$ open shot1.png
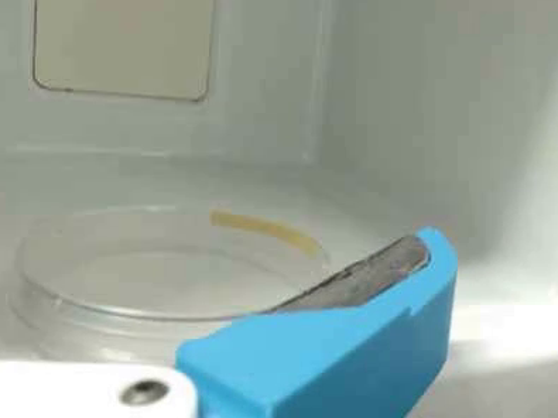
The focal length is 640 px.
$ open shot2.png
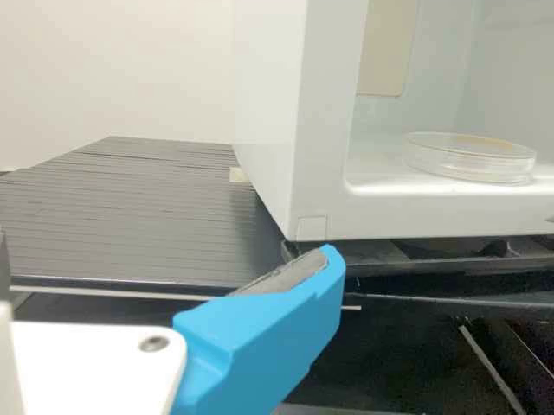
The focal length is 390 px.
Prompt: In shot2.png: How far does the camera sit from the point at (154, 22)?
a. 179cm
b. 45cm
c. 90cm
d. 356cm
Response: c

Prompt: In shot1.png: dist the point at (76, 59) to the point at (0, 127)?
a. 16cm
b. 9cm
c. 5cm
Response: c

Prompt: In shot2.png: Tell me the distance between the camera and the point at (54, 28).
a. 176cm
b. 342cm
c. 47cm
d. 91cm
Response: d

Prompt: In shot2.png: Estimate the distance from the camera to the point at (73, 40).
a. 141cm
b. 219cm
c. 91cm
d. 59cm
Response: c

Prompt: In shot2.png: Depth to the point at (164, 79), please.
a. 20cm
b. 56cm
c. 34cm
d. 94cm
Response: d

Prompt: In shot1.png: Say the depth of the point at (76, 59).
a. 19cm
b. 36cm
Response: b

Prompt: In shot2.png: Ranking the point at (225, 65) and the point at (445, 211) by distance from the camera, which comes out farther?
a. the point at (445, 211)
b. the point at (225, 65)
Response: b

